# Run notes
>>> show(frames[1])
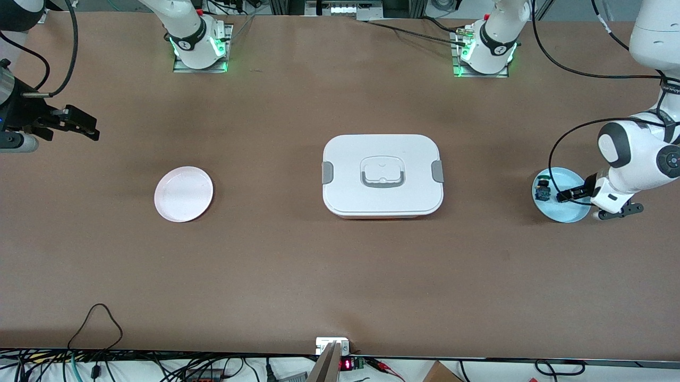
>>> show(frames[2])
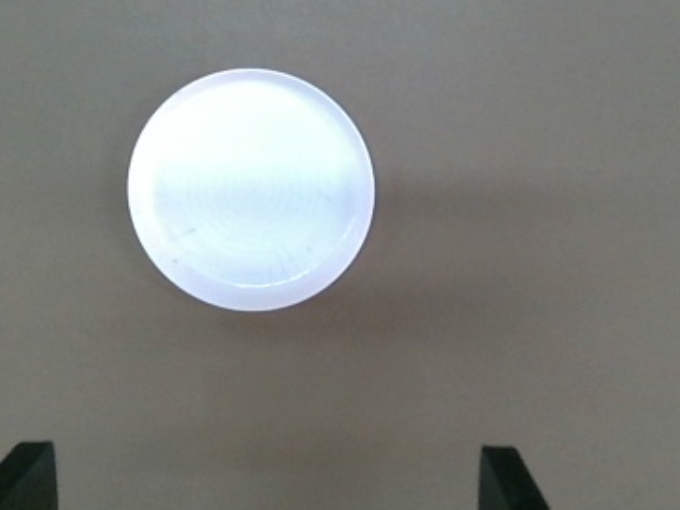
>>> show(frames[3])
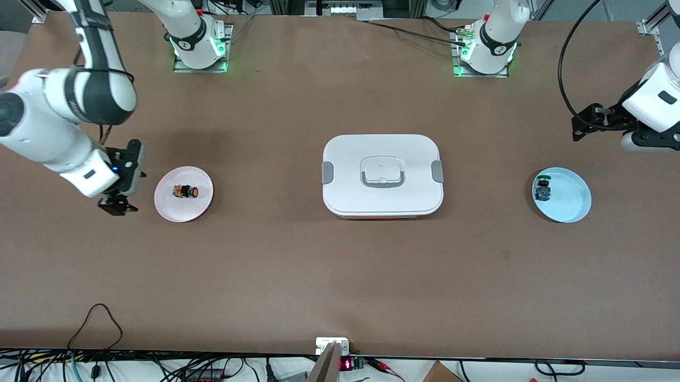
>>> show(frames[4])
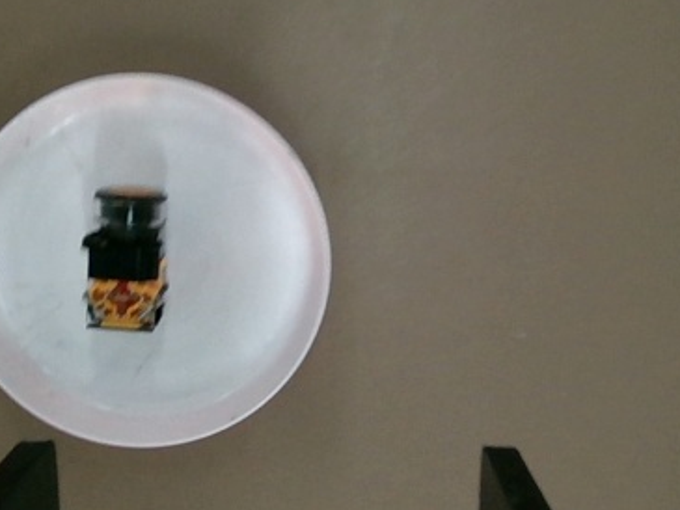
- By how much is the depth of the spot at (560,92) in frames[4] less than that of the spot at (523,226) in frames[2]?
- 0.191 m
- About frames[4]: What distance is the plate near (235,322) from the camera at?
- 0.368 m
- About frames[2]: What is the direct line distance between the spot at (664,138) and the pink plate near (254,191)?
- 0.315 m
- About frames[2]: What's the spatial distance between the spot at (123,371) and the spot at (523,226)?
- 0.338 m
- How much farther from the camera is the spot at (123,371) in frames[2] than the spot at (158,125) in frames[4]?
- 0.235 m
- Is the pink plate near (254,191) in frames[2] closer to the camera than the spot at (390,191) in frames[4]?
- no
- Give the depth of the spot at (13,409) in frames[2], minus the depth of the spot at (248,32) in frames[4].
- 0.235 m
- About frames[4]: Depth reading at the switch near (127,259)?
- 0.339 m
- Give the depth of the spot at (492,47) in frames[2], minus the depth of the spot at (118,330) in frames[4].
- 0.183 m
